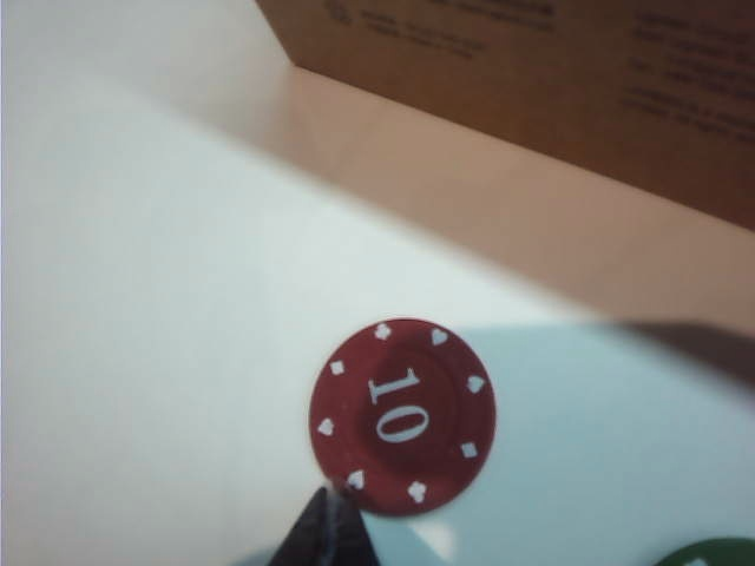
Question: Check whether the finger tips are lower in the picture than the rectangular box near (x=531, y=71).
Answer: Yes.

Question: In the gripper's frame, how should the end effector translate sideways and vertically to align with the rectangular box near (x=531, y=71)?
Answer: Move the gripper 3.5 centimeters to the right and 6.3 centimeters up.

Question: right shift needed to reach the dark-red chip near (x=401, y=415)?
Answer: yes

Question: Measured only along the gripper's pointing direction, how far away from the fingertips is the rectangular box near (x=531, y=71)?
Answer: 4.1 centimeters along the approach axis.

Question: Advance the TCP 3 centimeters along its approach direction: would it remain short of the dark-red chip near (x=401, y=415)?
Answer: no

